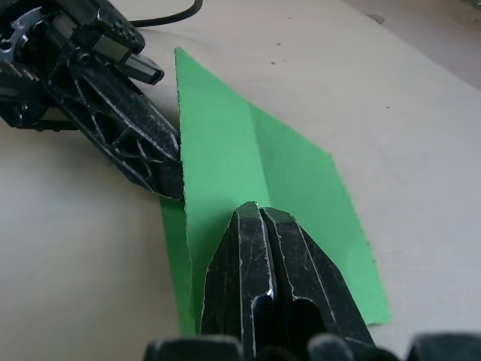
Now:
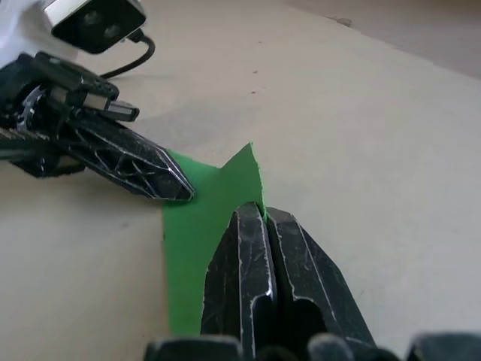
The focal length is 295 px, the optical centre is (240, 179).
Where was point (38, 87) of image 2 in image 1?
[39, 9]
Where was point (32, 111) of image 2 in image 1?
[25, 39]
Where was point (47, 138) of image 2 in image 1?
[36, 80]
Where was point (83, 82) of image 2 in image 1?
[99, 17]
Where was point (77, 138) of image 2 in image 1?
[74, 91]
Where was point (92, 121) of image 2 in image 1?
[99, 72]
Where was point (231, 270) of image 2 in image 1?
on the gripper
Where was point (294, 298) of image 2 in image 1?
on the gripper
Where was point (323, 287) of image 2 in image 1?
on the gripper
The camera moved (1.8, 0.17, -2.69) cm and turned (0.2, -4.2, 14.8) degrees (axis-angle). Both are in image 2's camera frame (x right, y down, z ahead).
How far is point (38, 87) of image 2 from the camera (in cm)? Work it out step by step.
In image 1: (39, 9)
Lens distortion: small
With the camera's turn undone = (39, 9) rotated by (-0.2, 4.2, -14.8) degrees = (35, 70)
Shift in y = 70 − 87 = -17 px
Pixels from centre = 70 − 179 = -109 px
Depth = (focal length × move down − pixels from centre × move ahead) / shift = (295 × 0.17 − (-109) × (-2.69)) / (-17) = (50.15 − 293.21) / (-17) = -243.06 / (-17) = 14.3 cm
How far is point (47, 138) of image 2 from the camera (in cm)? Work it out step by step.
In image 1: (36, 80)
Lens distortion: small
With the camera's turn undone = (36, 80) rotated by (-0.2, 4.2, -14.8) degrees = (49, 136)
Shift in x = 49 − 47 = 2 px, too small to triangulate
Depth ≈ 14.5 cm
